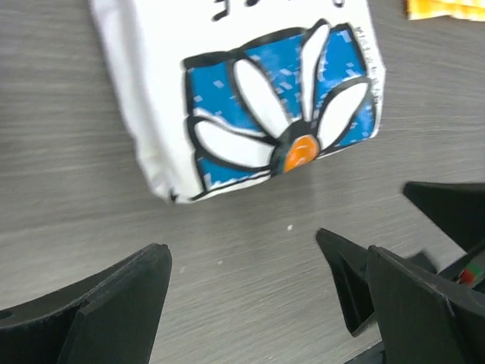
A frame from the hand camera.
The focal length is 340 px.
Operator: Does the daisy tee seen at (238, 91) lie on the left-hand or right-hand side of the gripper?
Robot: left
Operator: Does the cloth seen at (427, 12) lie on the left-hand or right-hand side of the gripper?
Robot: right
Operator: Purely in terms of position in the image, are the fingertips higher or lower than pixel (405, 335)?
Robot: higher
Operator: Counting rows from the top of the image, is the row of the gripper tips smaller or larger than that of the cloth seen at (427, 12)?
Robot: larger
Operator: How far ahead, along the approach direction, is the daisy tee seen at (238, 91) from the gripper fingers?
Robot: 14 centimeters
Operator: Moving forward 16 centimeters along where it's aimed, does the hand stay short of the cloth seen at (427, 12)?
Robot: yes
